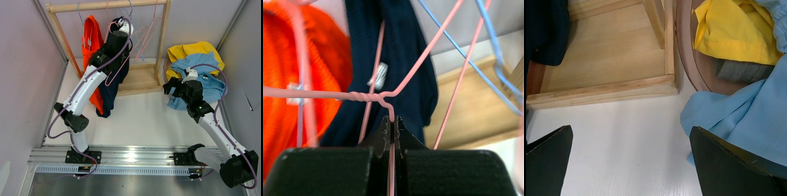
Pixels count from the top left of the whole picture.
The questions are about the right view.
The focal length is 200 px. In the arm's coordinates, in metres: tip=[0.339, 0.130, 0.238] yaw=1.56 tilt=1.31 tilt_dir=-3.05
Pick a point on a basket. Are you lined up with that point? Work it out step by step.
Basket: at (684, 53)
Going straight down, the gripper lands at: (676, 173)
Error right in the image ≈ 0.043 m
Error up in the image ≈ 0.139 m
Image right, in the arm's axes = (cos(yaw), sin(yaw)) = (cos(1.56), sin(1.56)) = (0.011, 1.000)
Image up, in the arm's axes = (-sin(yaw), cos(yaw)) = (-1.000, 0.011)
Move = error right * image right + error up * image up = 0.043 * (0.011, 1.000) + 0.139 * (-1.000, 0.011) = (-0.139, 0.045) m
New position = tip + move = (0.339, 0.130) + (-0.139, 0.045) = (0.200, 0.175) m
Length of the move = sqrt((-0.139)^2 + 0.045^2) = 0.146 m
Lined up (within 0.02 m)? 0.146 >= 0.02, so no
